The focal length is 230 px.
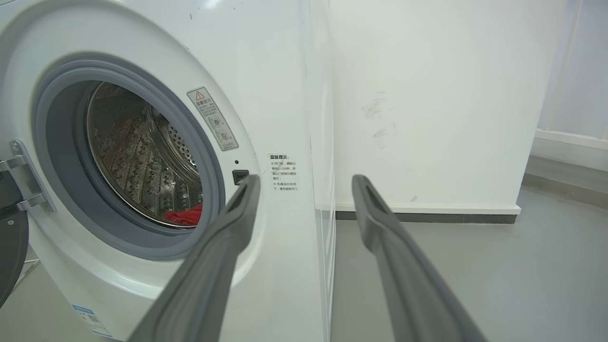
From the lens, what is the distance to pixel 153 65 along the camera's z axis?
0.911ft

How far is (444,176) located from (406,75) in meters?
0.394

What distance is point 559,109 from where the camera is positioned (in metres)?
1.088

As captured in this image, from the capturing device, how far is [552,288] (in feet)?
2.055

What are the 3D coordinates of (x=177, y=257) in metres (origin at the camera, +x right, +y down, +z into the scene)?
(-0.220, 0.155, 0.407)

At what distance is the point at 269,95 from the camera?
25.0cm

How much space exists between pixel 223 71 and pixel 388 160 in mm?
757

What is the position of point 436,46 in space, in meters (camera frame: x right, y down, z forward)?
(0.418, -0.381, 0.718)

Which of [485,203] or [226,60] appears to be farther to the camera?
[485,203]

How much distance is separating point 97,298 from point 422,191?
1012mm

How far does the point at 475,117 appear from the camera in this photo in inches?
30.35

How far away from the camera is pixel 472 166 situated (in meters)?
0.828

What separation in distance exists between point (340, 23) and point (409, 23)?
0.211 metres

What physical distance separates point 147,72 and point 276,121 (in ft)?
0.580

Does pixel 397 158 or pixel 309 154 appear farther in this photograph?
pixel 397 158

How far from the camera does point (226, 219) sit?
0.083m

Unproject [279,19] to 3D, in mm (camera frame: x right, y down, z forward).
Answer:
(-22, -142, 220)

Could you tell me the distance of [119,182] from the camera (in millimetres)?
530

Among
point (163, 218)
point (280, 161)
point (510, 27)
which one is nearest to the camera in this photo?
point (280, 161)

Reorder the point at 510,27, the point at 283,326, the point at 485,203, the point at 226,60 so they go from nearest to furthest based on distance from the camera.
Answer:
the point at 226,60, the point at 283,326, the point at 510,27, the point at 485,203

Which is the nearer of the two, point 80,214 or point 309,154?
point 309,154

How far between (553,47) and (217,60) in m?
0.968

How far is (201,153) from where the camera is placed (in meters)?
0.313
